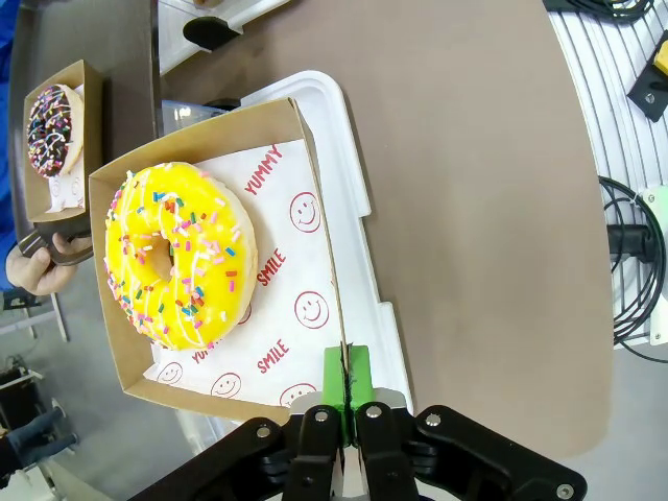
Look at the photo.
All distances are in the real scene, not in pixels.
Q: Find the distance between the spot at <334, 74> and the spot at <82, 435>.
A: 4.025 metres
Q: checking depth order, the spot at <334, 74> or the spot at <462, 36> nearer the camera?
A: the spot at <462, 36>
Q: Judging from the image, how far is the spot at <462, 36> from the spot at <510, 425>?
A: 0.462 metres
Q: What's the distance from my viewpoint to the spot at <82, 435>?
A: 2.859 metres
